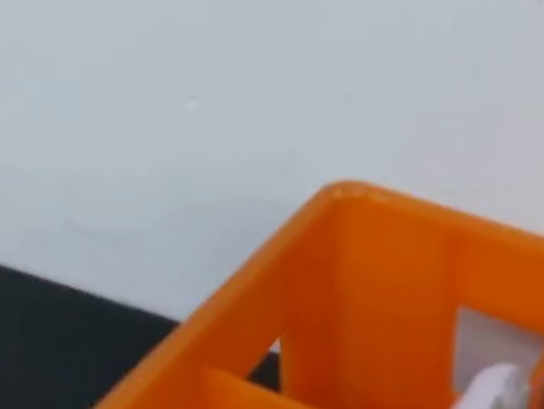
Tell me if pixel (x=131, y=301) is farther away than pixel (x=332, y=95).
a: No
b: Yes
-> b: Yes
Quick one: depth of pixel (x=462, y=188)?
a: 187mm
b: 340mm
c: 102mm
d: 56mm
-> b: 340mm
At what distance from the camera does pixel (x=71, y=71) appear?
a: 261mm
b: 397mm
c: 604mm
-> b: 397mm
Check which of pixel (x=127, y=36) and pixel (x=325, y=370) is farther from the camera.
a: pixel (x=325, y=370)
b: pixel (x=127, y=36)
-> b: pixel (x=127, y=36)
Pixel (x=462, y=188) and pixel (x=71, y=71): distance?
a: 156mm
b: 596mm
c: 80mm
d: 305mm
-> a: 156mm
Determine whether pixel (x=234, y=129) is positioned at a distance of less than 200mm from the camera.
a: Yes
b: No
-> b: No
